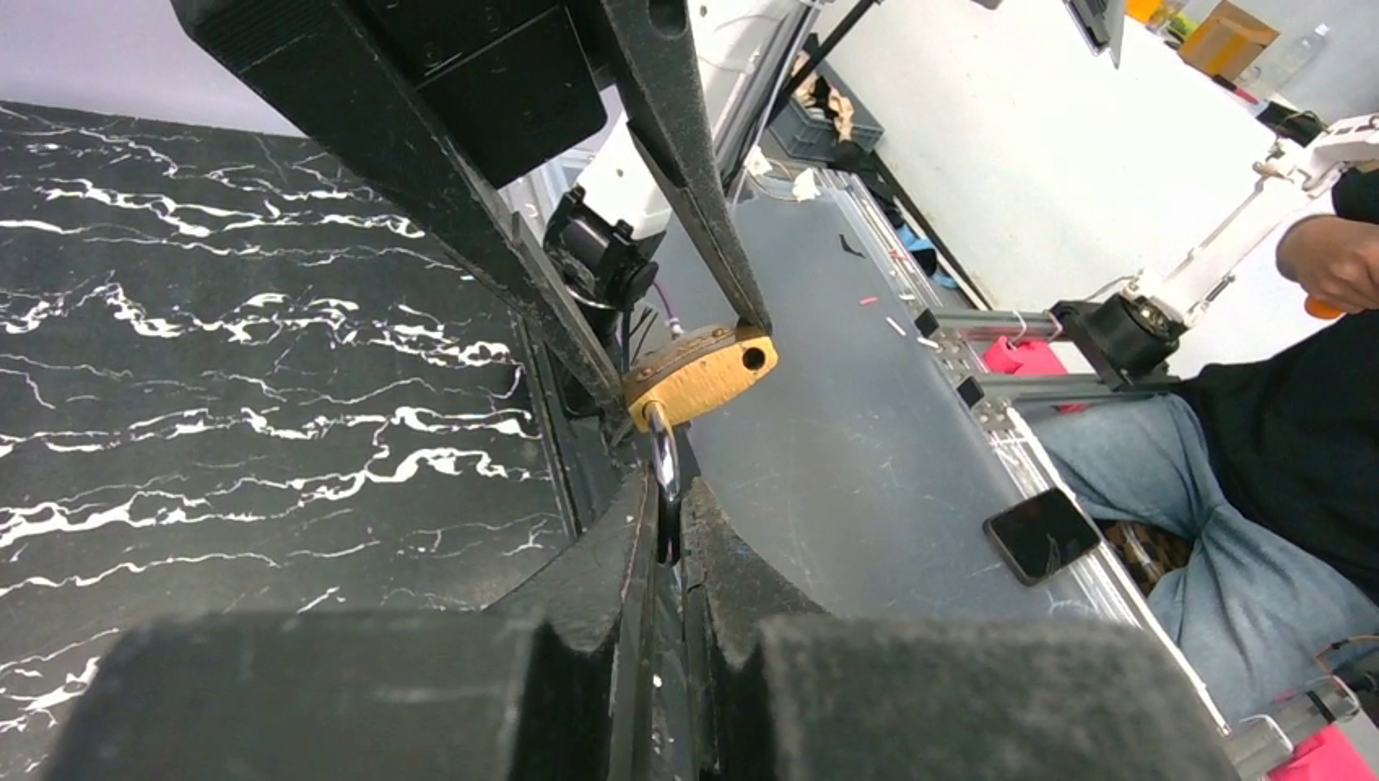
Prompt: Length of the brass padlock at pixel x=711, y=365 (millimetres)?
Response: 36 millimetres

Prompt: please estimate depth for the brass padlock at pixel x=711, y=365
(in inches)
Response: 6 inches

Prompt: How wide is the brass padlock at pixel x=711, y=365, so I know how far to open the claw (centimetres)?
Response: 2 centimetres

